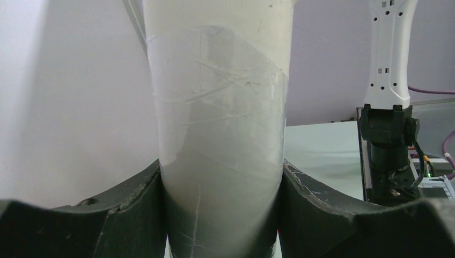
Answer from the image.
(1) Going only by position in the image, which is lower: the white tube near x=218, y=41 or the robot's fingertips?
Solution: the robot's fingertips
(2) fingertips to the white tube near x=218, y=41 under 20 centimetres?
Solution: yep
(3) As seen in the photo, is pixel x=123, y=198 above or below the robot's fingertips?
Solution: below
